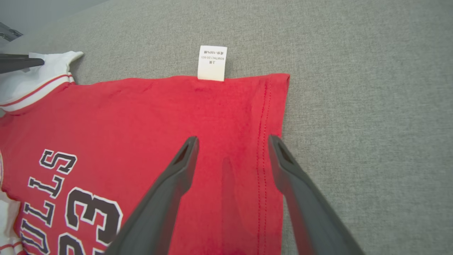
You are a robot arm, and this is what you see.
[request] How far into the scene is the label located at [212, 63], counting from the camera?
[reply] 16.4 cm
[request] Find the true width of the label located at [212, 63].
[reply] 2.5 cm
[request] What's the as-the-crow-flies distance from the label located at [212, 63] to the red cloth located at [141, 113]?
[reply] 9.3 cm
